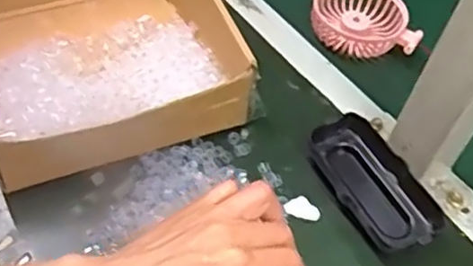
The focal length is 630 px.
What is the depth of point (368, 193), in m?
0.452
